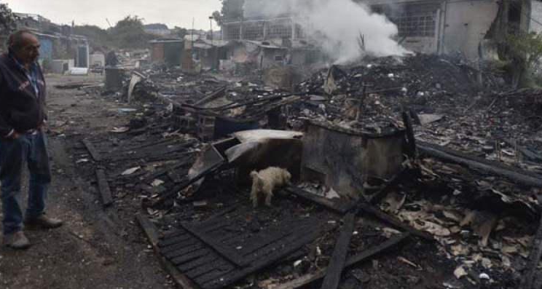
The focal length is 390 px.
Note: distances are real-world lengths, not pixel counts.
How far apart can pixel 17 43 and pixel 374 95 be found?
37.4 ft

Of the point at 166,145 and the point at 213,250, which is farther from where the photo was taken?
the point at 166,145

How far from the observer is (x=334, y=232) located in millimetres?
3933

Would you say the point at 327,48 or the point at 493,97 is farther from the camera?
the point at 327,48

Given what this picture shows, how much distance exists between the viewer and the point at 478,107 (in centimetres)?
1191

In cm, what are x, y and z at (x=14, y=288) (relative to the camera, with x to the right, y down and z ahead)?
(-190, 107, 292)

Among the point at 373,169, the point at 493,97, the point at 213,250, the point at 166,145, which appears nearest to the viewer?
the point at 213,250

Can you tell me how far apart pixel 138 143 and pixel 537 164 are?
7200mm

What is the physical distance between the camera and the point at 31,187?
3817 mm

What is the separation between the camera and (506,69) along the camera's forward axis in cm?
1584

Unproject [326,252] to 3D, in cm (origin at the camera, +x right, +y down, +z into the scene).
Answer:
(51, 98, 357)

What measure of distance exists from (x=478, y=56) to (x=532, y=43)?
2369 millimetres

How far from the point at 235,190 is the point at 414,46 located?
19.4 metres

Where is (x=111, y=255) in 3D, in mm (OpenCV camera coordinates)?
(-1429, 988, 3510)

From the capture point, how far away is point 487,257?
3.57 m

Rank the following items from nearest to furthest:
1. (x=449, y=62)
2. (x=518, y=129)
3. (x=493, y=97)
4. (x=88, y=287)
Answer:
(x=88, y=287), (x=518, y=129), (x=493, y=97), (x=449, y=62)

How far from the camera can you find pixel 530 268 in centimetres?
322

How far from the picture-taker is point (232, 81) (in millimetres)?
21203

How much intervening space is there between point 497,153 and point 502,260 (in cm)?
454

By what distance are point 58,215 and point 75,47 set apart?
111 feet

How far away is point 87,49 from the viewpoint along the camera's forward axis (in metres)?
31.8

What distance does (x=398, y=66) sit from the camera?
15497 mm

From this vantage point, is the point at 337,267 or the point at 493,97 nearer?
the point at 337,267
